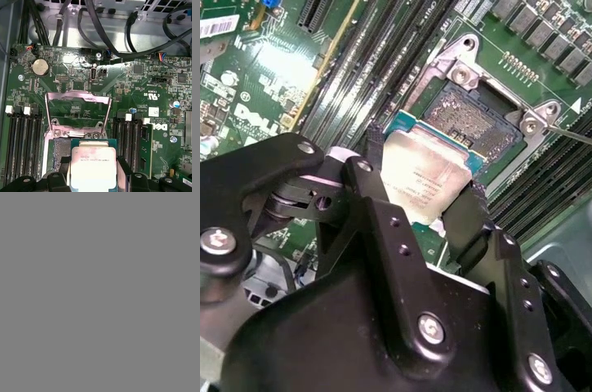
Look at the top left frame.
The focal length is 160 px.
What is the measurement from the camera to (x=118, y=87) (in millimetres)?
203

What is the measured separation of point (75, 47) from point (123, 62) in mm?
64

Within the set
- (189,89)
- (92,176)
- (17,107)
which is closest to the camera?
(92,176)

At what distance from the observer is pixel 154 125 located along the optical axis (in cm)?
20.4

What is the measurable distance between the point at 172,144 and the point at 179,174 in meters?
0.04

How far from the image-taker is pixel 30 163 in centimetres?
18.2

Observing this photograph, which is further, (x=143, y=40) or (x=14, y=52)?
(x=143, y=40)

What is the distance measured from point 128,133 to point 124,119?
21mm

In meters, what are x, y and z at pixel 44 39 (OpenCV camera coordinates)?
(-0.069, -0.077, 0.210)

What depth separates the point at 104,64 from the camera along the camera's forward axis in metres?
0.20

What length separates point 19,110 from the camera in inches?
6.72

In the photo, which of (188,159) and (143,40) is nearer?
(188,159)

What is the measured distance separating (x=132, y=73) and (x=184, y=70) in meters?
0.07

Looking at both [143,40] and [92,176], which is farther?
[143,40]

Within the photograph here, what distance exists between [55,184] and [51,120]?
0.341 ft

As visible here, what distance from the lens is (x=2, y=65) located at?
17.9 centimetres

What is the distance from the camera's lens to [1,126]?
0.597ft

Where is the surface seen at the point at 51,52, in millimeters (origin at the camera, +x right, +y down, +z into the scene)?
(-57, -56, 199)

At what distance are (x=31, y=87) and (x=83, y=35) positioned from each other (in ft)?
0.30

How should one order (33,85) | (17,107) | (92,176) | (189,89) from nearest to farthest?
(92,176)
(17,107)
(33,85)
(189,89)

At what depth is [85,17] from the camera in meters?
0.22

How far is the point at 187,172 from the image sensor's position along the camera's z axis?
0.560 ft

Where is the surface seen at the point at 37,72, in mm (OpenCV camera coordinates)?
(-71, -28, 188)
